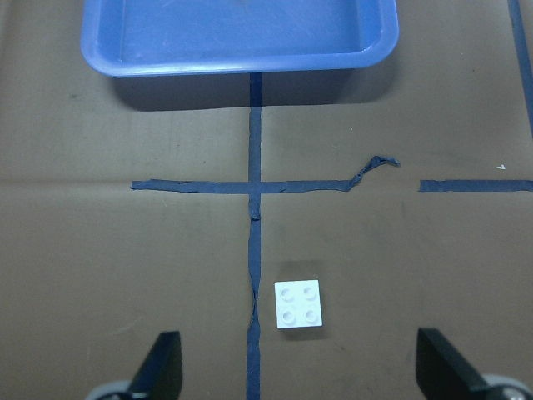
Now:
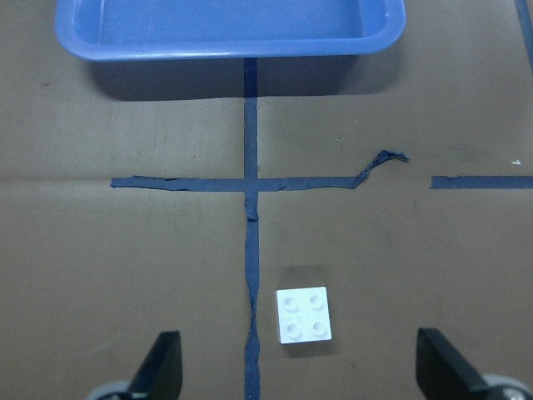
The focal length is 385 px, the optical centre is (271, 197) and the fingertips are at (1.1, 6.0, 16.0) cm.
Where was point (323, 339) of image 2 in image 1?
[315, 325]
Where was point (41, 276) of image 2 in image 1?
[72, 267]
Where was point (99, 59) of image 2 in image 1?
[120, 75]
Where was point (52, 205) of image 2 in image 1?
[81, 205]
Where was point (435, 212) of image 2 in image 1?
[422, 214]
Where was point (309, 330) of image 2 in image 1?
[302, 317]
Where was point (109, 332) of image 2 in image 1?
[131, 315]
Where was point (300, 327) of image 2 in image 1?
[294, 315]
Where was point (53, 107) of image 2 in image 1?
[80, 117]
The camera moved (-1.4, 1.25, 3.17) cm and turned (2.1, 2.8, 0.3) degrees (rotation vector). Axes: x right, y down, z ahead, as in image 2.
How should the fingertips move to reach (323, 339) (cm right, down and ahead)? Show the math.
Same point in image 1: (315, 325)
Lens distortion: small
With the camera's turn undone = (315, 325) rotated by (-2.1, -2.8, -0.3) degrees = (297, 340)
Shift in x = 297 - 323 = -26 px
Pixels from centre = 297 - 271 = 26 px
Depth = (focal length × move right - pixels from centre × move ahead) / shift = (385 × (-1.4) - 26 × 3.17) / (-26) = (-539 - 82.42) / (-26) = -621.42 / (-26) = 23.9 cm
Right of the camera = (x - centre x) × depth / focal length = (323 - 271) × 23.9 / 385 = 3.2 cm
Down from the camera = (y - centre y) × depth / focal length = (339 - 197) × 23.9 / 385 = 8.8 cm
From the fingertips = (right, down, depth) - fingertips = (3.2, 8.8, 23.9) - (1.1, 6.0, 16.0) = (2.1, 2.8, 7.9) cm
Would closing now pinch that exact spot? no
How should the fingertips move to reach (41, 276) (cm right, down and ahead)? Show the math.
Same point in image 1: (72, 267)
Lens distortion: small
With the camera's turn undone = (72, 267) rotated by (-2.1, -2.8, -0.3) degrees = (46, 285)
Shift in y = 285 - 276 = 9 px, too small to triangulate
Depth by eye ≈ 26.1 cm
Right of the camera = (x - centre x) × depth / focal length = (41 - 271) × 26.1 / 385 = -15.6 cm
Down from the camera = (y - centre y) × depth / focal length = (276 - 197) × 26.1 / 385 = 5.4 cm
From the fingertips = (right, down, depth) - fingertips = (-15.6, 5.4, 26.1) - (1.1, 6.0, 16.0) = (-16.7, -0.6, 10.1) cm
Would closing now pinch that exact spot? no
